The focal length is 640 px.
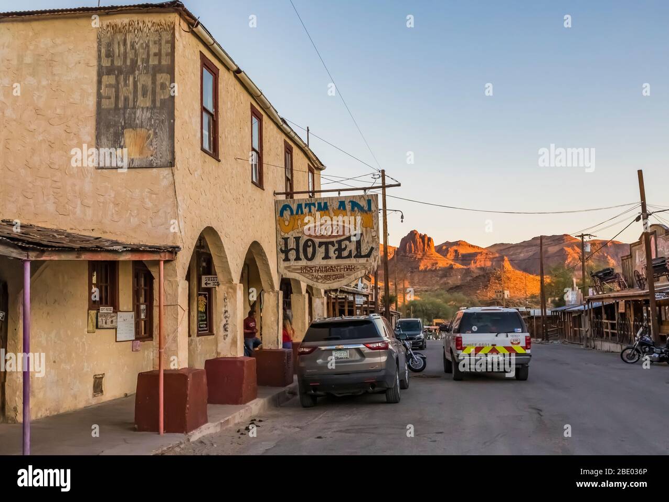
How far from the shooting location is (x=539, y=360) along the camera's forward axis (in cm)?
2563

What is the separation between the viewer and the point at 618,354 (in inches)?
1243

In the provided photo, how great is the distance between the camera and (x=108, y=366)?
40.3 ft

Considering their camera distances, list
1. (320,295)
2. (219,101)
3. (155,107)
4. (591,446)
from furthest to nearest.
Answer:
(320,295)
(219,101)
(155,107)
(591,446)

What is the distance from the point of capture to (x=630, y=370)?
19988 mm

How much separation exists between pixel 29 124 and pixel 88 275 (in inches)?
113

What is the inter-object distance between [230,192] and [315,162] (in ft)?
35.2

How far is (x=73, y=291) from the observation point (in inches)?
449

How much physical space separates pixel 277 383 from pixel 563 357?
17576 mm

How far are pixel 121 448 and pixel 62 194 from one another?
16.1ft

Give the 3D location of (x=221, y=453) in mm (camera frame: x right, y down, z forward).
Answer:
(-1445, 2586, 8104)

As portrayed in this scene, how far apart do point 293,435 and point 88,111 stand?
6.45m

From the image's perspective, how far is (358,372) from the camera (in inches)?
468

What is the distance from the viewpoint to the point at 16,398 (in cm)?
1000

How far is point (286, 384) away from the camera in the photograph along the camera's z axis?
15.2m

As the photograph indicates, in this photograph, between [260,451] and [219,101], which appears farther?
[219,101]

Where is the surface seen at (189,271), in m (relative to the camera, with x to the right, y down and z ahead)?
(-3.72, 0.52, 16.33)

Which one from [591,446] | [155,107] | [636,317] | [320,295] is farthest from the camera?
[636,317]

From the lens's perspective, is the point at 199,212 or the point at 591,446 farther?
the point at 199,212

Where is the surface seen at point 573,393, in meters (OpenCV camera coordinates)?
(5.13, 3.05, 13.65)

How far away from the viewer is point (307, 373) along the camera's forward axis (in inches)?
471

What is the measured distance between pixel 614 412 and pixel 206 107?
365 inches

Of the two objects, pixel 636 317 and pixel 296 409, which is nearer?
pixel 296 409
